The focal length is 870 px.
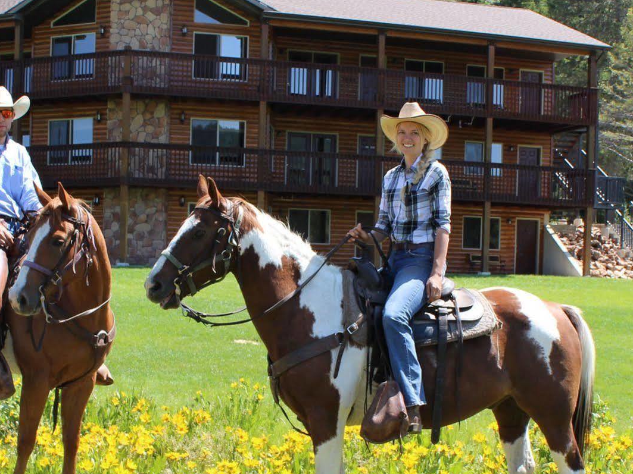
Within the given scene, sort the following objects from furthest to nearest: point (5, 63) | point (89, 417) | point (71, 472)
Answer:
1. point (5, 63)
2. point (89, 417)
3. point (71, 472)

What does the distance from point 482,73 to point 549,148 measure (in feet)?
14.6

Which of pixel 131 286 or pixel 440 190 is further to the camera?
pixel 131 286

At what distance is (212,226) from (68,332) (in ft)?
5.56

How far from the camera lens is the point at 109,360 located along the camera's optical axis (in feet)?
46.9

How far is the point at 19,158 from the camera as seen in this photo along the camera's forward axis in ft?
24.0

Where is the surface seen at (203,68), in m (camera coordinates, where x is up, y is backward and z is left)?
(6.18, -31.99, 4.17)

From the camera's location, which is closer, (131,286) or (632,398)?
(632,398)

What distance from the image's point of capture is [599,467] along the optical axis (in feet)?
26.5

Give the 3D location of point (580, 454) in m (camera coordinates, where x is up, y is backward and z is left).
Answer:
(-1.52, -6.15, -1.84)

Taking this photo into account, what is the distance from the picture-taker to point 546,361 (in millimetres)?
6101

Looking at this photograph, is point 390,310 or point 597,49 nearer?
point 390,310

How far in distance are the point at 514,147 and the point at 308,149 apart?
9.10 metres

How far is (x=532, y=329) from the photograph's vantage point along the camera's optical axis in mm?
6147

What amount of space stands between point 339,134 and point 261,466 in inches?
1135

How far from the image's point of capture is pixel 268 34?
33.0 m

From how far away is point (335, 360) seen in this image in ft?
18.8

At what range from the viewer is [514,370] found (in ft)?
20.0

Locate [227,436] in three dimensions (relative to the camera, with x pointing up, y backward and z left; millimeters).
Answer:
(-1984, -8490, 882)

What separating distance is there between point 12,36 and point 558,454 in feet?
108

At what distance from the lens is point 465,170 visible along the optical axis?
34792 mm

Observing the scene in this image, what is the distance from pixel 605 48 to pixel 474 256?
30.5 ft

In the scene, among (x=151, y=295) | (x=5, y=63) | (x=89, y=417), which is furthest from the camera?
(x=5, y=63)
